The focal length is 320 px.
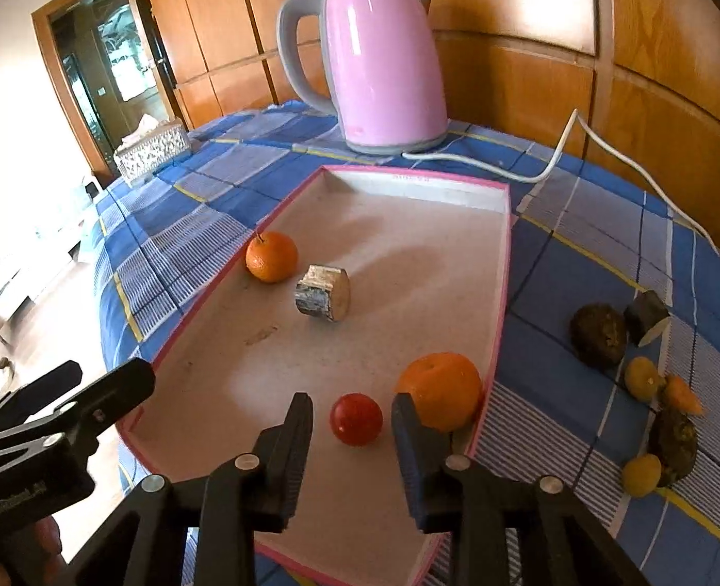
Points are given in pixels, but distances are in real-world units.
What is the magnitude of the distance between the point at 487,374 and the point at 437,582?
0.339 feet

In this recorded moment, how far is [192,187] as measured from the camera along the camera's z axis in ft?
1.435

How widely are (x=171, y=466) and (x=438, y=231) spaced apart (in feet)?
0.842

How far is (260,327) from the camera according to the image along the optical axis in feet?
0.687

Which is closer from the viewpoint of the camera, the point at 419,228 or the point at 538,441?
the point at 538,441

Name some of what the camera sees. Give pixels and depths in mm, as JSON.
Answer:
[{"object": "pink-rimmed tray", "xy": [496, 317], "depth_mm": 164}, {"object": "red tomato", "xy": [357, 419], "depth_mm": 134}, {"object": "pink electric kettle", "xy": [385, 60], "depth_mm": 285}, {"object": "cut log-like chunk", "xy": [324, 294], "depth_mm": 181}]

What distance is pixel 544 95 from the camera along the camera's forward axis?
32.7cm

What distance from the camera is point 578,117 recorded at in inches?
10.38

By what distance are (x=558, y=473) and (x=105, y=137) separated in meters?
4.471

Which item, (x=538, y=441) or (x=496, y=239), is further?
(x=496, y=239)

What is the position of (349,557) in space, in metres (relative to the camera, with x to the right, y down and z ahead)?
(-0.004, 0.121, 0.109)

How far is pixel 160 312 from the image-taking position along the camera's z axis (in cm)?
23.9

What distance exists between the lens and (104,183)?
5.766ft

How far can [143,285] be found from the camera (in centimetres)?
27.2

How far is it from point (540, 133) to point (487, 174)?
0.572 feet

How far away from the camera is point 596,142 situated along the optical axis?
0.311 metres

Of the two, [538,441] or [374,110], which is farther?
[374,110]

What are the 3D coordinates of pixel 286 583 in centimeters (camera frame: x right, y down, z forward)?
(-3.5, 14.0, 10.3)
